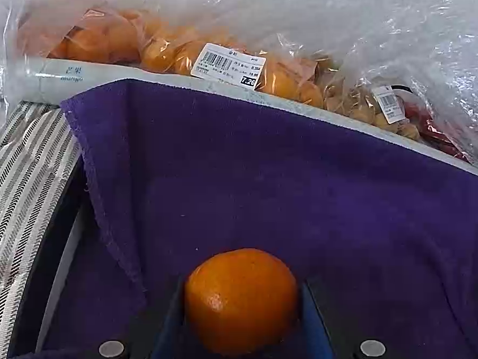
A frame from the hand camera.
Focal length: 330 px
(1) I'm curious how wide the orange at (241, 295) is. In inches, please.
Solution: Somewhere near 1.5 in.
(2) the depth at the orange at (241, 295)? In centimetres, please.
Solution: Somewhere near 9.8 cm.
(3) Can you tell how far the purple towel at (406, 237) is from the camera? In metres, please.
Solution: I'd say 0.206 m.
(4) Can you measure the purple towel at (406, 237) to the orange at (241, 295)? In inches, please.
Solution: approx 6.1 in
